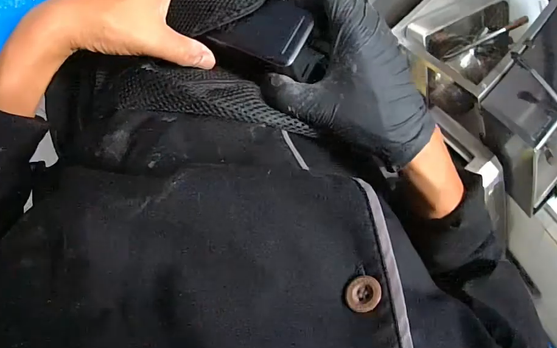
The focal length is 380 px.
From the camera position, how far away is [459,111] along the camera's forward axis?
1.214 m

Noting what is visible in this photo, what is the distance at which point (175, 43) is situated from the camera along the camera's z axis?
249mm

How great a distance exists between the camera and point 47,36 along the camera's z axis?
0.201 metres

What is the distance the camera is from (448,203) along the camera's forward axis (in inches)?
11.02

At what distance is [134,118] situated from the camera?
0.831 feet

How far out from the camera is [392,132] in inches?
9.73

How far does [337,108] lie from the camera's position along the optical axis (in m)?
0.249

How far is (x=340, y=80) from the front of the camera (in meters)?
0.244
